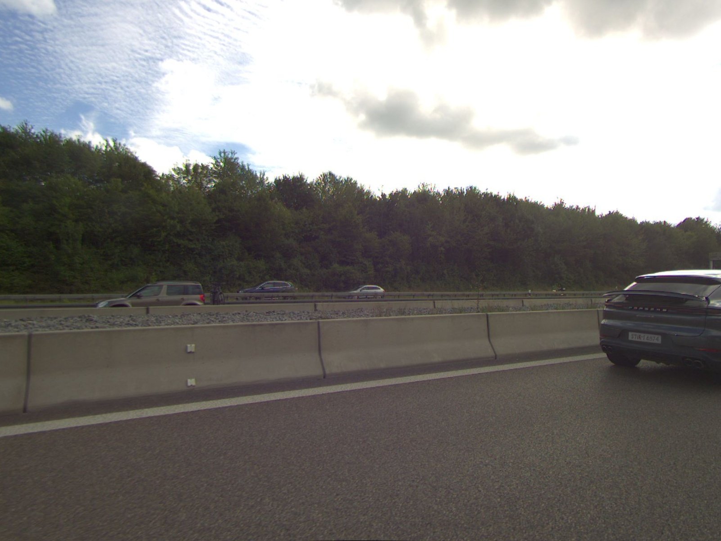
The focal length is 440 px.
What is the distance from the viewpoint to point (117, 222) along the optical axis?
150 feet

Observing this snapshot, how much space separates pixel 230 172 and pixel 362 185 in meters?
21.2

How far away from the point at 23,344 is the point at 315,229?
5482cm

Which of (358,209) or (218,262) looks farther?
(358,209)

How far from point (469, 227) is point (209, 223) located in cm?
3823

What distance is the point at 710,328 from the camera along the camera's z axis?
5767 mm

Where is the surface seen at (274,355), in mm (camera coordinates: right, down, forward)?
(-1215, 1149, 6243)

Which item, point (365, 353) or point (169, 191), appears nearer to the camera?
point (365, 353)

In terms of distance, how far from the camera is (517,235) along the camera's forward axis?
72.9m

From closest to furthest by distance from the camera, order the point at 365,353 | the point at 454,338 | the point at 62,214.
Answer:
1. the point at 365,353
2. the point at 454,338
3. the point at 62,214

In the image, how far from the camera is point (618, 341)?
5222 mm

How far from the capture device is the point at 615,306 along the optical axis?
5.32 metres

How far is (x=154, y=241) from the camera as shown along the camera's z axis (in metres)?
46.9

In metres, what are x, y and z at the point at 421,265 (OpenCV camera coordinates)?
(8.48, -0.61, 61.95)

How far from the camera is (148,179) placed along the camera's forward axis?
164 ft

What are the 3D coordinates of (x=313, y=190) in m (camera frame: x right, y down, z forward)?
(-6.64, -10.98, 63.54)

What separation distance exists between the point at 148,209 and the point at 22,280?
12.6 m

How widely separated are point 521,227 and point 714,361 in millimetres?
67958

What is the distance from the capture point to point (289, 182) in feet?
214

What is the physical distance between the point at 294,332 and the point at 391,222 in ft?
199

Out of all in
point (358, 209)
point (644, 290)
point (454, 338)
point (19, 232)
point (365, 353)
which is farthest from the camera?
point (358, 209)

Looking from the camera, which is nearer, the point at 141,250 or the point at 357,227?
the point at 141,250

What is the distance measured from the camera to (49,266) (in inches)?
1579
